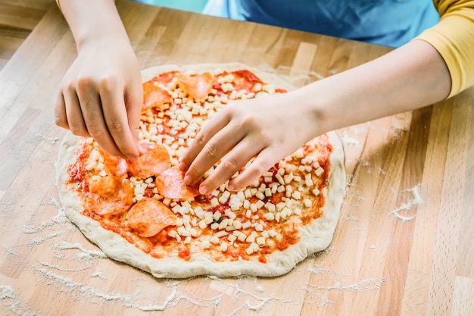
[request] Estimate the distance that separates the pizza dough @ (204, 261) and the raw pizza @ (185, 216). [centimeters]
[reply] 5.9 cm
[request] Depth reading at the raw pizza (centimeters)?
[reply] 85.3 cm
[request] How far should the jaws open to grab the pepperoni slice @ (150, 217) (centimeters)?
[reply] 5.5 cm
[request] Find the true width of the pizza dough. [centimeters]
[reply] 30.5 cm
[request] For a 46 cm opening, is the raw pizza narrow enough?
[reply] yes
